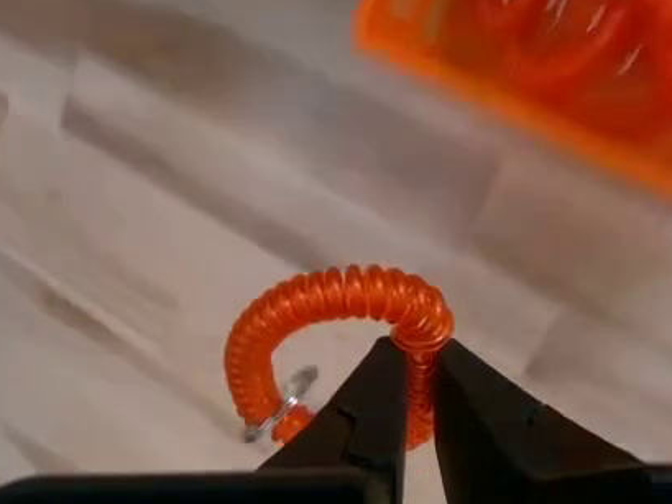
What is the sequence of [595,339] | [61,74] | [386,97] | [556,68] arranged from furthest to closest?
1. [61,74]
2. [386,97]
3. [595,339]
4. [556,68]

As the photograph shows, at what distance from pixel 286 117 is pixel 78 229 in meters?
0.146

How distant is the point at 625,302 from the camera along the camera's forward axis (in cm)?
20.7

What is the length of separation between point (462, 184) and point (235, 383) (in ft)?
0.491

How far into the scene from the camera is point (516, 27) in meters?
0.197

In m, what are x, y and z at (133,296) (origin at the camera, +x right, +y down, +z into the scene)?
(-0.112, 0.025, 0.303)

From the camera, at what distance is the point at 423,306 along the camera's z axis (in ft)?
0.328

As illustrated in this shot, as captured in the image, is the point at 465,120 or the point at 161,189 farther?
the point at 161,189

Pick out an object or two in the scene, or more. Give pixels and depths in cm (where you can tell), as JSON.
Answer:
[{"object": "orange spring keychain", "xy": [329, 306], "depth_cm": 10.3}, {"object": "small metal ring", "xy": [289, 401]}]

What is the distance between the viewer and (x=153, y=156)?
11.44 inches

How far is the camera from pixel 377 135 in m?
0.242

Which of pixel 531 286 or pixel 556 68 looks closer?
pixel 556 68

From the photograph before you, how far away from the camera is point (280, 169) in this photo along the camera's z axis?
0.262 m

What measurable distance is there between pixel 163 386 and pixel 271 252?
104mm

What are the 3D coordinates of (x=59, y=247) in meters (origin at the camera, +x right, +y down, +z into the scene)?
(-0.161, -0.003, 0.322)

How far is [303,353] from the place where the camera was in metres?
0.265

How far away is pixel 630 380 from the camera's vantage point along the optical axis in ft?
0.683
